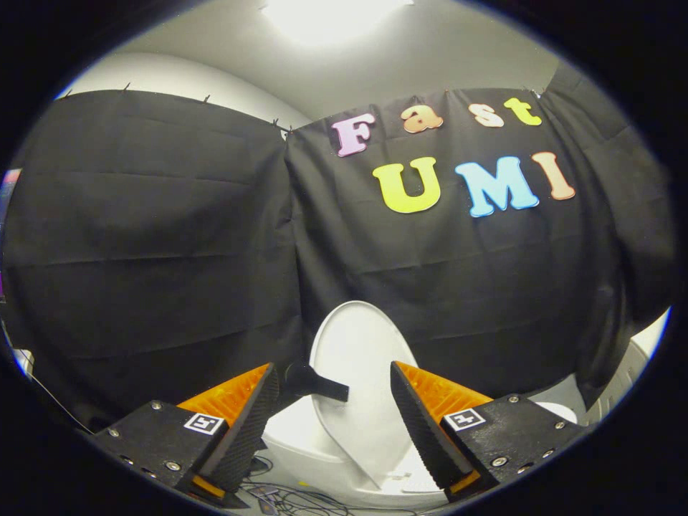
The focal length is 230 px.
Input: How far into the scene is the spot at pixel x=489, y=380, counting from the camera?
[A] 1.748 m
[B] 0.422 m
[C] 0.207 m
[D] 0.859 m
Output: [D]
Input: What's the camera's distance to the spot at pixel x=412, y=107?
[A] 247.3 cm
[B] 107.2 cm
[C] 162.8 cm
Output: [B]
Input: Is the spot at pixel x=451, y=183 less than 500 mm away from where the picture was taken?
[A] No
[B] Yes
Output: [A]
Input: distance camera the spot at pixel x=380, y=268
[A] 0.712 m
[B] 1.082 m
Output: [B]
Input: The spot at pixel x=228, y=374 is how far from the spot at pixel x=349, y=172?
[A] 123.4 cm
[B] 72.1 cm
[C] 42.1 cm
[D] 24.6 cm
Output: [A]
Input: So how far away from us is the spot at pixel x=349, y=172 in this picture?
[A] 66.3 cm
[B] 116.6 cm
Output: [B]
